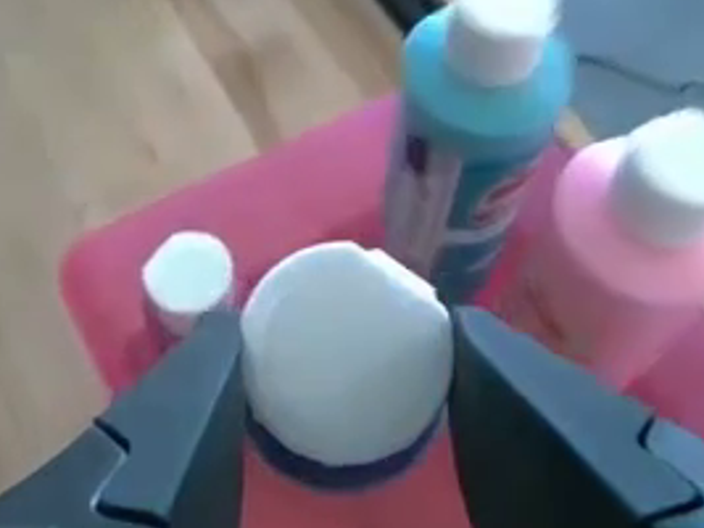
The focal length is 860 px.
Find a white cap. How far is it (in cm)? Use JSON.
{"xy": [684, 180], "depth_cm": 19.4}
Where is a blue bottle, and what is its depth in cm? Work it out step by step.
Position in the image: (489, 62)
Edges: (399, 120), (548, 140)
Span in the image = sqrt((548 - 399)**2 + (140 - 120)**2) = 150 px
Real span ~ 4.3 cm
Distance = focal length * real span / span in the image = 860 * 4.3 / 150 = 24.7 cm
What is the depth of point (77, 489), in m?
0.061
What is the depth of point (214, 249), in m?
0.258
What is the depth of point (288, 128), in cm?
40.6
